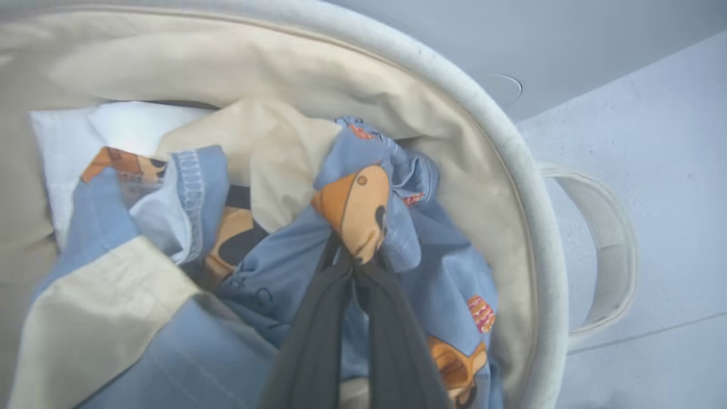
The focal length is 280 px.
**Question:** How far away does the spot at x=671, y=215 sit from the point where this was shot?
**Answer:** Roughly 19.6 inches from the viewpoint.

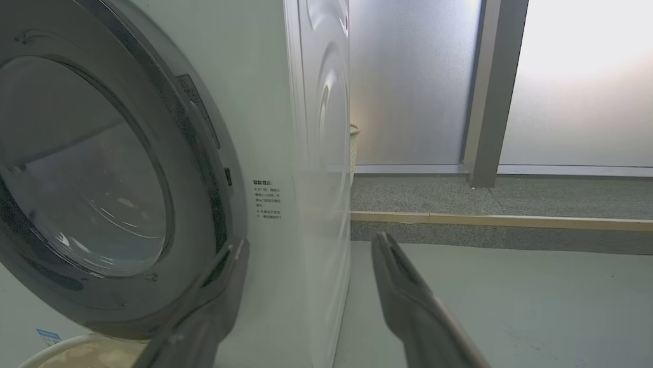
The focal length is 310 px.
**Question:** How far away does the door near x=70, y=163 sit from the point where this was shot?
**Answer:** Roughly 17.0 inches from the viewpoint.

